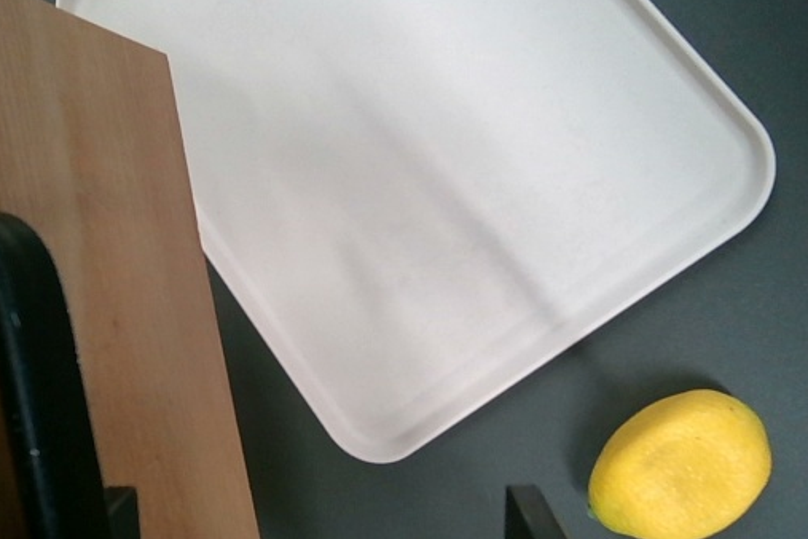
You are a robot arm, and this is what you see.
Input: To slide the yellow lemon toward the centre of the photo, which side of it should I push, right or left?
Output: Right
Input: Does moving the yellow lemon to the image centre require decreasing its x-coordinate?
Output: Yes
